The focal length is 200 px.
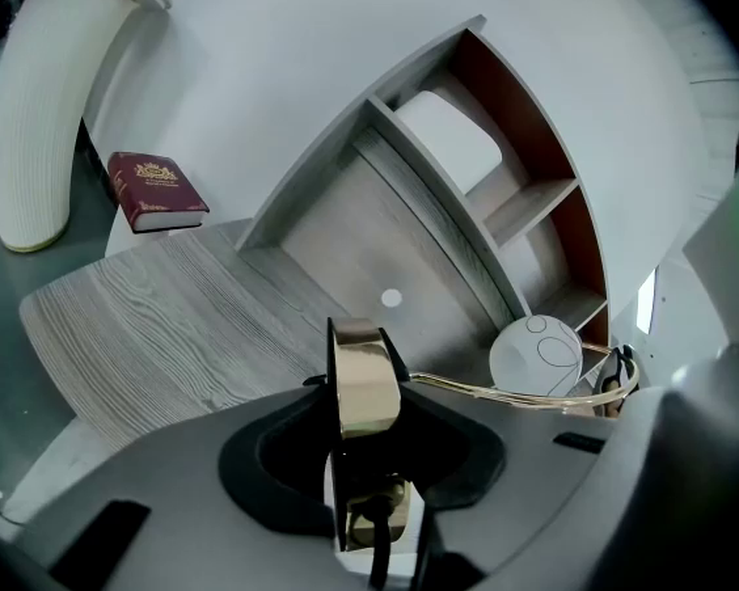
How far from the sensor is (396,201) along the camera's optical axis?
38.6cm

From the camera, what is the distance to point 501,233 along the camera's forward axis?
31.3 cm

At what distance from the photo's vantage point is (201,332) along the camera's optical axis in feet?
0.654

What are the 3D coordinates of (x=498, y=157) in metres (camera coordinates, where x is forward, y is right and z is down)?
(0.250, 0.211, -0.218)

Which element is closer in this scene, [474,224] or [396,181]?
[474,224]

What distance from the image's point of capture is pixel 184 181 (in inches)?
11.16

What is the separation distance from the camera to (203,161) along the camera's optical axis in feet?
1.137

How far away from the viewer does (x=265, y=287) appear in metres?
0.330

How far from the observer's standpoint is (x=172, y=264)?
0.652 ft

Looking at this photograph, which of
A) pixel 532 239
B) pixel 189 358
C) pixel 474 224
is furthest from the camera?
pixel 532 239

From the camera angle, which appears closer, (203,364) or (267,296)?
(203,364)

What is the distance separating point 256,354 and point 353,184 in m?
0.363

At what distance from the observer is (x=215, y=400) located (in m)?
0.175

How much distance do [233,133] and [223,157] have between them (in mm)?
67

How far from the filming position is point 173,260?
0.203 meters

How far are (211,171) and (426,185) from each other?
52.0cm

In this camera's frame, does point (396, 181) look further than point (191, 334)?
Yes

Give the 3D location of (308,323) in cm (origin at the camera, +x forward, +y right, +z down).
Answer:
(37.1, -11.8, 5.4)

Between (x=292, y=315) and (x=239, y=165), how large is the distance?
0.385 meters

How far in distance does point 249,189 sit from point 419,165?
0.385 metres

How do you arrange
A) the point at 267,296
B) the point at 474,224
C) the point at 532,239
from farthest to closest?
the point at 532,239
the point at 267,296
the point at 474,224

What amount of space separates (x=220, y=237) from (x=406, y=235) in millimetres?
374

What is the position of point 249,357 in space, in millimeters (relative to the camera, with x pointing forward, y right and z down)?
(237, -163, 86)
